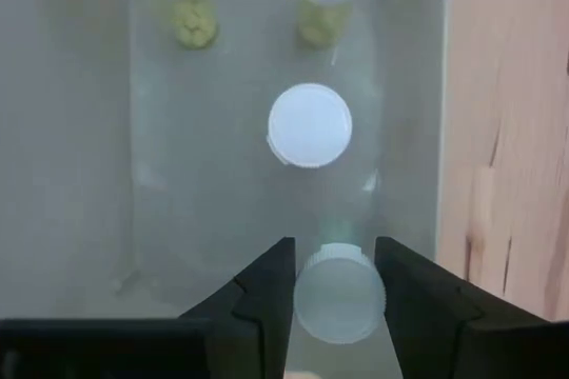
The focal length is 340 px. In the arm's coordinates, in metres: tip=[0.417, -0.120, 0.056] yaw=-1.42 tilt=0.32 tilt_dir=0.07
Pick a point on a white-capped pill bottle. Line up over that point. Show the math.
White-capped pill bottle: pixel (336, 300)
Going straight down, the gripper lands at: (336, 249)
Offset right in the image: about -0.002 m
Offset up in the image: about -0.011 m
Image right, in the arm's axes = (cos(yaw), sin(yaw)) = (cos(-1.42), sin(-1.42)) = (0.150, -0.989)
Image up, in the arm's axes = (-sin(yaw), cos(yaw)) = (0.989, 0.150)
Move = offset right * image right + offset up * image up = -0.002 * (0.150, -0.989) + (-0.011) * (0.989, 0.150) = (-0.011, 0.000) m
New position = tip + move = (0.417, -0.120) + (-0.011, 0.000) = (0.406, -0.120) m
Length of the move = sqrt((-0.011)^2 + 0.000^2) = 0.011 m
Lined up already (within 0.02 m)? 0.011 < 0.02, so yes
